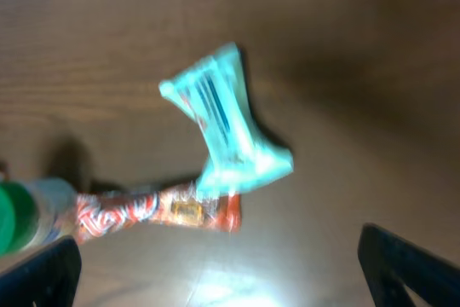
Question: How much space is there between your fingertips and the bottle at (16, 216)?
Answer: 219 millimetres.

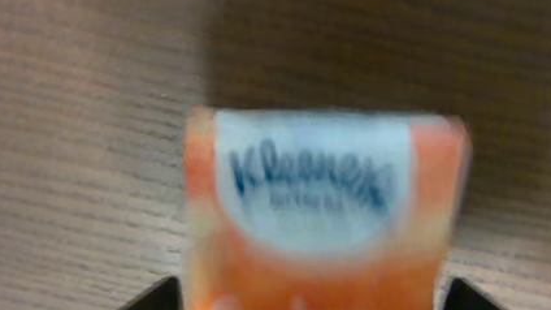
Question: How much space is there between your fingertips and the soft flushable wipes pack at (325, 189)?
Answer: 39 millimetres.

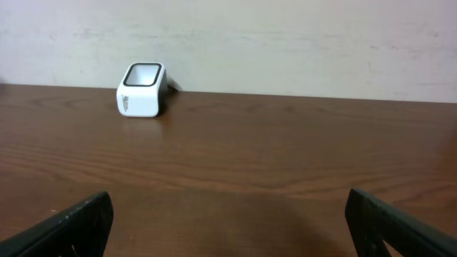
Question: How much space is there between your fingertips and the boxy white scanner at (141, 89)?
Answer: 426 millimetres.

